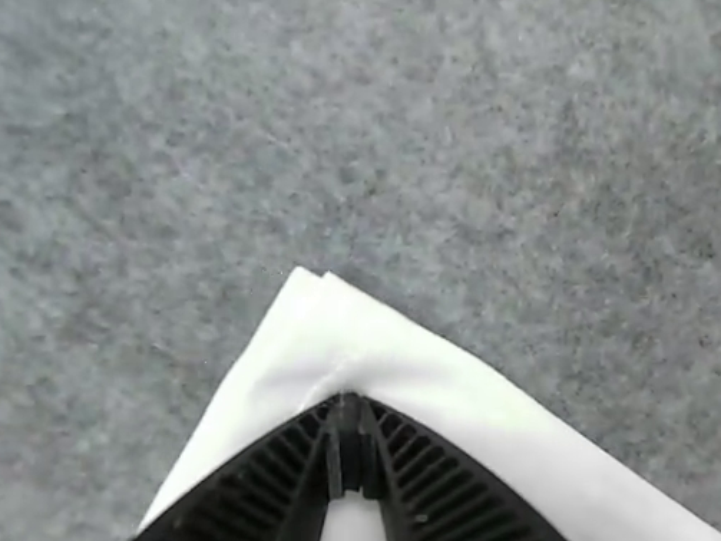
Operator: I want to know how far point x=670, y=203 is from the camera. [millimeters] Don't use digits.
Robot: one hundred twenty-six millimetres
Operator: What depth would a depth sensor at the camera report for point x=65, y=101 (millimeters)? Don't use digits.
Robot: one hundred seventeen millimetres
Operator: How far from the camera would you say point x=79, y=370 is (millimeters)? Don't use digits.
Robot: one hundred seventeen millimetres
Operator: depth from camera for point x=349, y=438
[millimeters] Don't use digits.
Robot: one hundred fourteen millimetres
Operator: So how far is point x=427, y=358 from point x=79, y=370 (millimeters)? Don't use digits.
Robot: sixty-two millimetres
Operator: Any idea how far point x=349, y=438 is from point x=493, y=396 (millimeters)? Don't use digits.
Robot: twenty-eight millimetres
